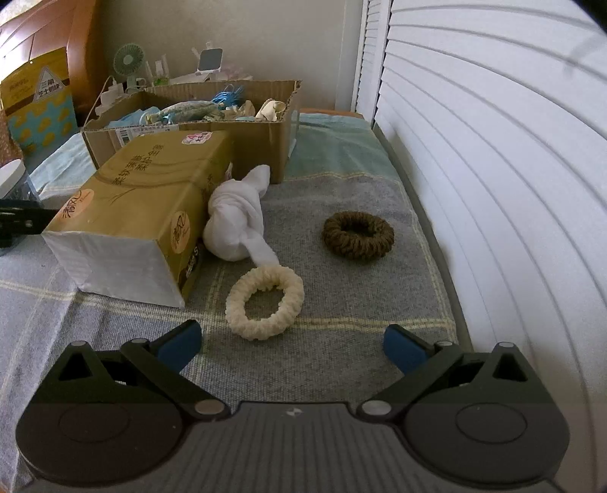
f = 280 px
Calculate the distance from the dark brown knitted scrunchie at (357,235) to the spot at pixel (297,58). Use centimetres. Digits only.
Answer:
86.1
Work out how far the gold-wrapped tissue pack at (140,212) is from the camera's viewpoint. Use centimetres. Digits only.
Answer:
13.3
Along the viewing direction, how far away is the grey checked cloth at (342,360), in centimetres? Digits only.
Answer:
14.2
Checking: how far is the spot at pixel (297,58) from my camera right now, in centimetres? Digits only.
Answer:
75.3
Which of these is closer to the viewer: the spot at pixel (415,219) or the white louvred doors at (493,152)?
Answer:
white louvred doors at (493,152)
How far does the camera sit from the spot at pixel (430,284), in centimetres? Digits only.
Answer:
18.0
How far away from the viewer does the dark brown knitted scrunchie at (357,235) sit, in centimetres? Digits only.
Answer:
17.8
What's the depth to the spot at pixel (249,140), in centimetres? Digits only.
Answer:
21.7
